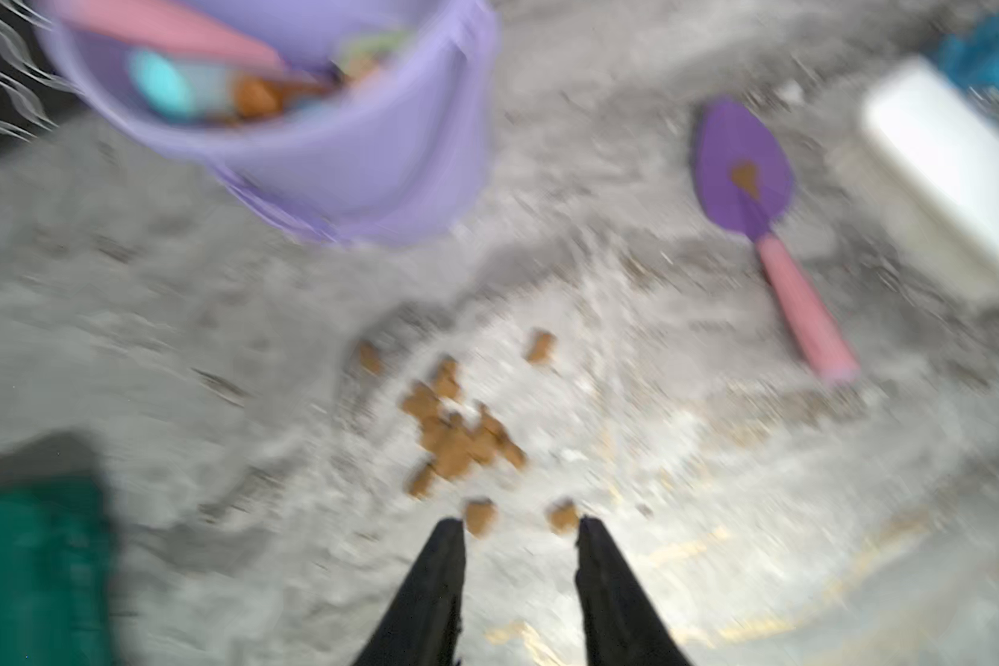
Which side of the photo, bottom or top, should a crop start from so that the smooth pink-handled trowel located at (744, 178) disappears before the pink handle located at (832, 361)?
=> top
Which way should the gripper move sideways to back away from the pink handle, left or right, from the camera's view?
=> left
